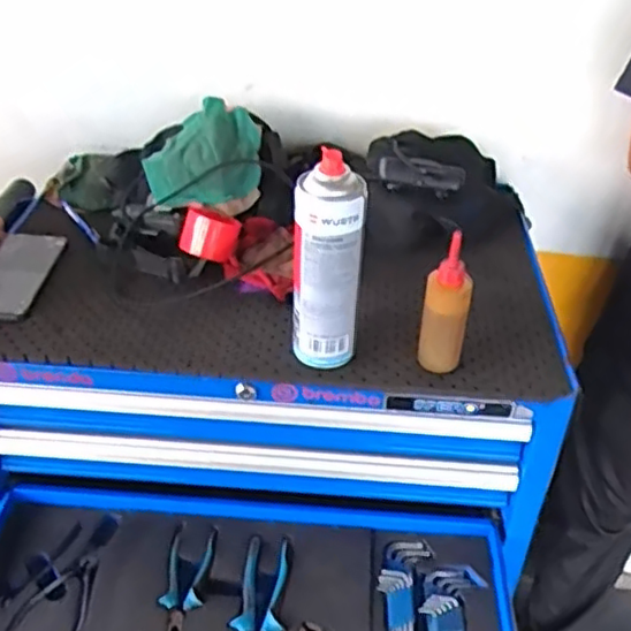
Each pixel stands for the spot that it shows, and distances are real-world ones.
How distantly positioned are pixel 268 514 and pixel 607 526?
0.630m

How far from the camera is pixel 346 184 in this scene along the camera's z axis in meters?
0.661

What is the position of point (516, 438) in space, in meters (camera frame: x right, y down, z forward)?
(0.216, 0.132, 0.792)

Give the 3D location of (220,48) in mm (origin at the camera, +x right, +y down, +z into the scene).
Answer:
(-130, -364, 1001)

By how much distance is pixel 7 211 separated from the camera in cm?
106.0

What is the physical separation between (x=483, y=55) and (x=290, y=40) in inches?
11.06

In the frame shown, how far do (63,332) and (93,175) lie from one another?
359 millimetres

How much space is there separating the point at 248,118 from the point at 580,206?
565 millimetres

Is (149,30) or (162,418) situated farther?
(149,30)

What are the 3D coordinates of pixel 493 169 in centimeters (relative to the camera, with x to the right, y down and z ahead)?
(26.1, -21.3, 107.0)

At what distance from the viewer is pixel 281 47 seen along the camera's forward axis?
1050mm

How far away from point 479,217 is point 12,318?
1.995ft

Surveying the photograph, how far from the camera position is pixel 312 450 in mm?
831

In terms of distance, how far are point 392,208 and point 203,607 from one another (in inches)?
20.13

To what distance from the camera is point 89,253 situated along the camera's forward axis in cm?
88.9

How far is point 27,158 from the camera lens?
1.165 metres

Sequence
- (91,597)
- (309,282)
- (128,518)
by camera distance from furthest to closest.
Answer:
(128,518) > (91,597) > (309,282)

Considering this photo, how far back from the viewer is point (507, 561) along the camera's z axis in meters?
0.878

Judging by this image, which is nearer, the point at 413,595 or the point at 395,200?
the point at 413,595

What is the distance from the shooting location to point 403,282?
82.6 centimetres

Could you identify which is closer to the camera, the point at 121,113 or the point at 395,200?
the point at 395,200

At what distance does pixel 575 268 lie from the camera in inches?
47.92

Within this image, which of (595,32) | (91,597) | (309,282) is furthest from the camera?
(595,32)
